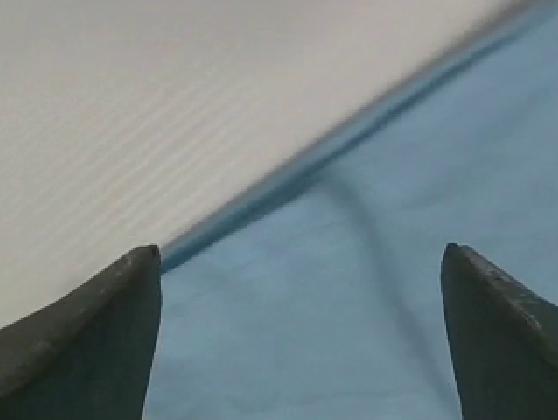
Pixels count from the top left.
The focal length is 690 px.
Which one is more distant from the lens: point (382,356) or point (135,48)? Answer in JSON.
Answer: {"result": "point (382,356)"}
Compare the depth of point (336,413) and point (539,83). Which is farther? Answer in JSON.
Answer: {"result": "point (336,413)"}
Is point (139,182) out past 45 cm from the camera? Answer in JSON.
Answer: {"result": false}
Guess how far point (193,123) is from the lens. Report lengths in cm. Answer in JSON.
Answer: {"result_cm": 24}
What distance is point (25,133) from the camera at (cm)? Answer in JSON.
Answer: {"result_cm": 24}
